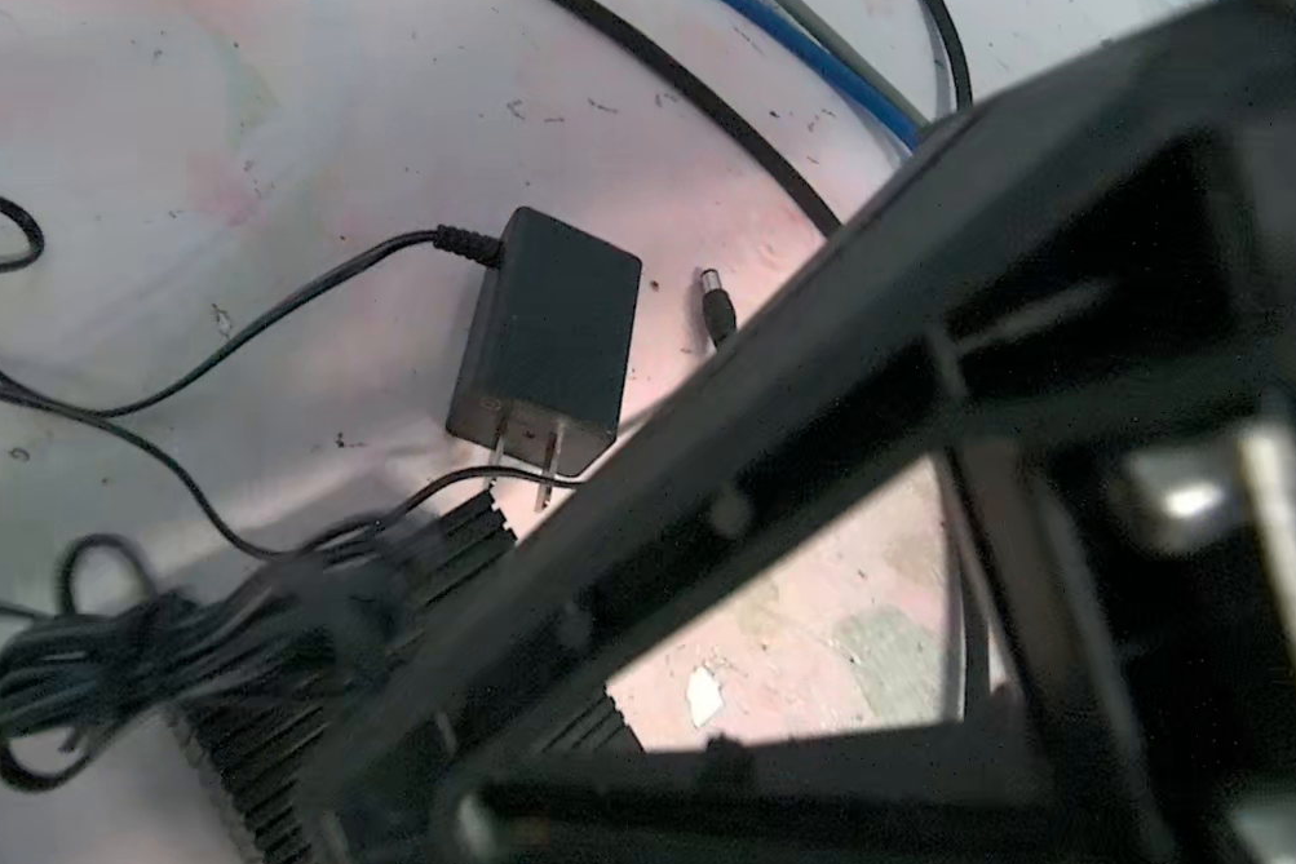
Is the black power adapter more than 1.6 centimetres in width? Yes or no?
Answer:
Yes.
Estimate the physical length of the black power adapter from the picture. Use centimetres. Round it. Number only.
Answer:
5
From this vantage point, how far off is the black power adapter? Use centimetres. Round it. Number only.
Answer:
20
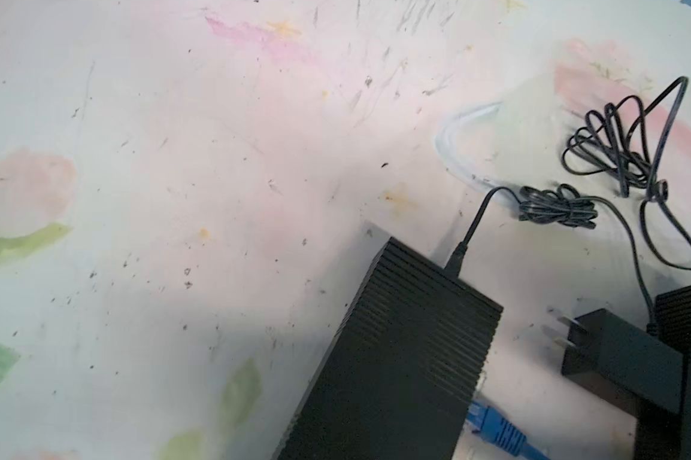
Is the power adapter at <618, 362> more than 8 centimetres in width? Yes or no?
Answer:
No.
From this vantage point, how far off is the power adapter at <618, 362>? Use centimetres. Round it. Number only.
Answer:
21
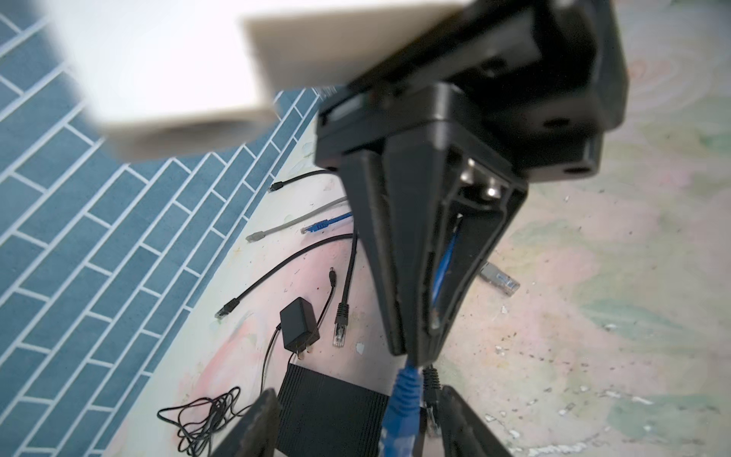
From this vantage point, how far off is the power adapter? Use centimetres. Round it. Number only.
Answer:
29
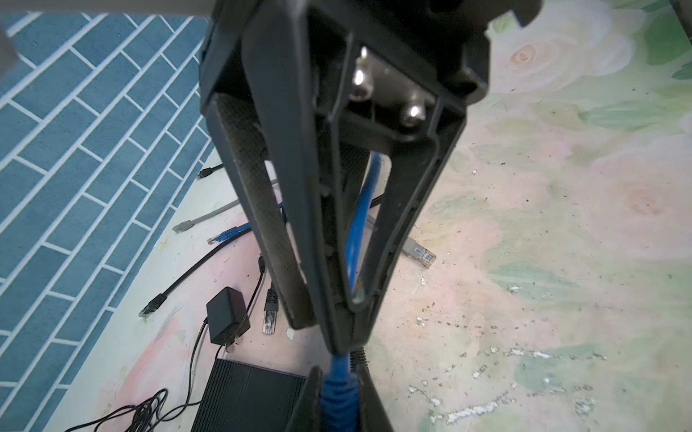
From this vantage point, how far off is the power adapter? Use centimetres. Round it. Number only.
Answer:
27
